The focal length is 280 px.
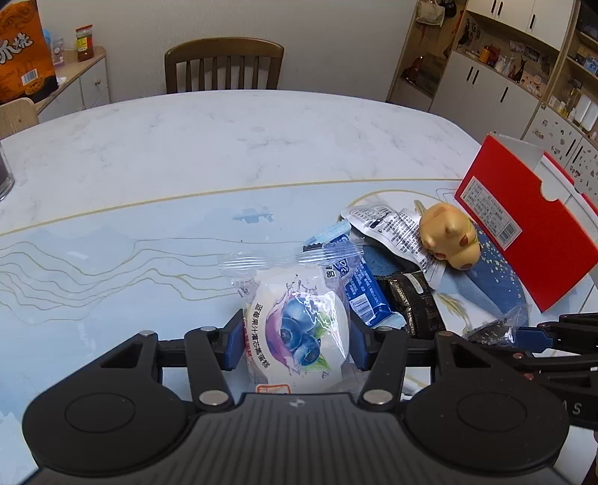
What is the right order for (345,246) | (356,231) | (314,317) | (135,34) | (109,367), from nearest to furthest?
(109,367) < (314,317) < (345,246) < (356,231) < (135,34)

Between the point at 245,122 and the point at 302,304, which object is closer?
the point at 302,304

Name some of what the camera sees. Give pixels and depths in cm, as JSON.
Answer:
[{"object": "white blueberry snack packet", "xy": [295, 299], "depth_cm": 12.6}]

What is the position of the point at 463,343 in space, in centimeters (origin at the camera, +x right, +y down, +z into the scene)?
(5.9, 3.4, 8.2)

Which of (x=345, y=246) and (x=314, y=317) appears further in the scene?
(x=345, y=246)

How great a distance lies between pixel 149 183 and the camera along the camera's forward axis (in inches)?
10.08

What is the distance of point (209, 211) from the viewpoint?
244 millimetres

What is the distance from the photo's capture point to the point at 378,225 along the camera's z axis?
0.815ft

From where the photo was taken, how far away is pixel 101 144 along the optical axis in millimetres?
295

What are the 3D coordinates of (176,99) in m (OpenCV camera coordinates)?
(-0.205, -0.257, 0.401)

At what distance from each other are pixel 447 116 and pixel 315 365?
2.69 meters

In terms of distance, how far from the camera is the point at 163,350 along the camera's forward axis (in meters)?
0.09

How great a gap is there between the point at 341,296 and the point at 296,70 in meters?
1.16

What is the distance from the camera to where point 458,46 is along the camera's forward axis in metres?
1.71

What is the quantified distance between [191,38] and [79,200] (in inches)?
35.73

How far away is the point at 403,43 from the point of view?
982mm

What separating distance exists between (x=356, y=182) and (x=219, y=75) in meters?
0.90

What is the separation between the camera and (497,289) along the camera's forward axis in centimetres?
24.3
